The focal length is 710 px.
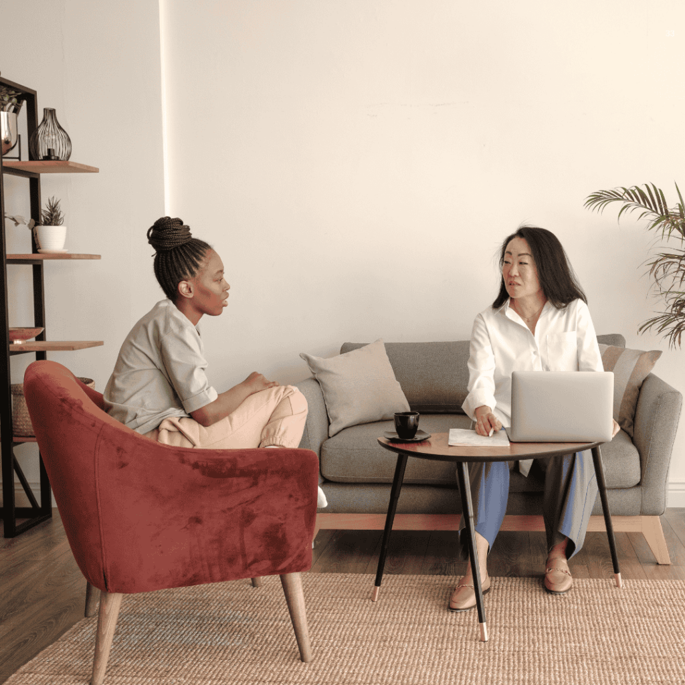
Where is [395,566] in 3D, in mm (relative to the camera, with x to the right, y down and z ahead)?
(189, 808, 2545)

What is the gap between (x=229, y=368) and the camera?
3549 millimetres

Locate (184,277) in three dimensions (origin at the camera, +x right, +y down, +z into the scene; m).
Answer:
(-0.45, -0.18, 2.03)

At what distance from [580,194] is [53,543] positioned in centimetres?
277

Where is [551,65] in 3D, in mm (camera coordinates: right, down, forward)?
(963, -1277, 3258)

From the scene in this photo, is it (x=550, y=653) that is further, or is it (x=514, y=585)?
(x=514, y=585)

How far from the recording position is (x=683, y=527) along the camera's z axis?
116 inches

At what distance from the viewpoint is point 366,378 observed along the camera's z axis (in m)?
2.96

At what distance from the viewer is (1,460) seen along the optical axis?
10.3 ft

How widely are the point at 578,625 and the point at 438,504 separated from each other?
2.23ft

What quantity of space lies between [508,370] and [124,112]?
7.46 ft

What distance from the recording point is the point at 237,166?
3469mm

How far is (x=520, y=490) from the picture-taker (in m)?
2.50

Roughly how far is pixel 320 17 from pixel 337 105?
420 millimetres

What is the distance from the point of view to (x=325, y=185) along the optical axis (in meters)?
3.43

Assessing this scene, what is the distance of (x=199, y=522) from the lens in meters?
1.73

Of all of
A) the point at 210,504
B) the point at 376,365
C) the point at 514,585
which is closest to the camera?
the point at 210,504

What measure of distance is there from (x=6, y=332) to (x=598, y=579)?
2504mm

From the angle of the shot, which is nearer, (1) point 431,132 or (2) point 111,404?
(2) point 111,404

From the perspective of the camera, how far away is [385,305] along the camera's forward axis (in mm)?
3447

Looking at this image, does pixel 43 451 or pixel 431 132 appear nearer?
pixel 43 451

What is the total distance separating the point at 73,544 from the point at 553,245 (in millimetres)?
1729

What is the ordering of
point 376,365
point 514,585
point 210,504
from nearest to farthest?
point 210,504 < point 514,585 < point 376,365
